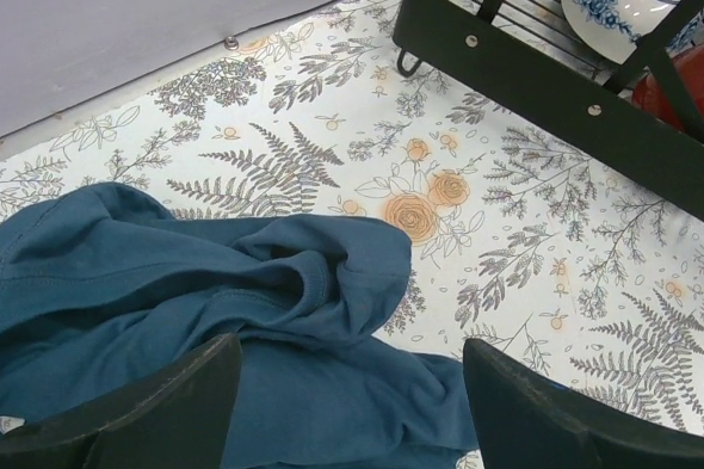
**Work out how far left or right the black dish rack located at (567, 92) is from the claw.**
Something like 14.2 cm right.

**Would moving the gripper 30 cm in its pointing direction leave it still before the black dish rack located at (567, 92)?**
no

